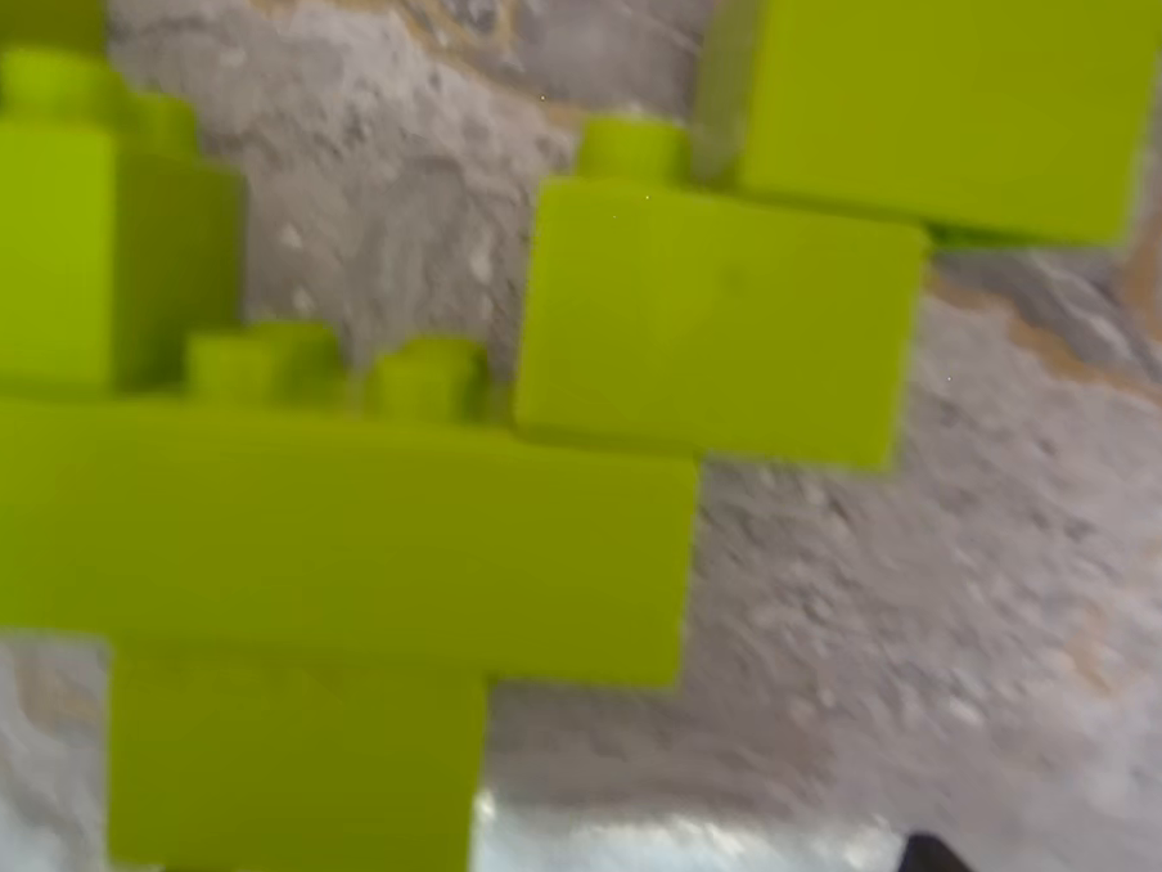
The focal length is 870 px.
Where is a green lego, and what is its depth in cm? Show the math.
Pixel: (716, 318)
Edges: (529, 270), (911, 316)
Apparent span = √((911 - 529)² + (316 - 270)²) = 385 px
Actual span ≈ 3.2 cm
Distance = focal length × actual span / apparent span = 870 × 3.2 / 385 = 7.2 cm
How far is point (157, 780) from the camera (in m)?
0.077
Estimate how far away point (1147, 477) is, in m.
0.106
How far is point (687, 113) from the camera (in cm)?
9.8
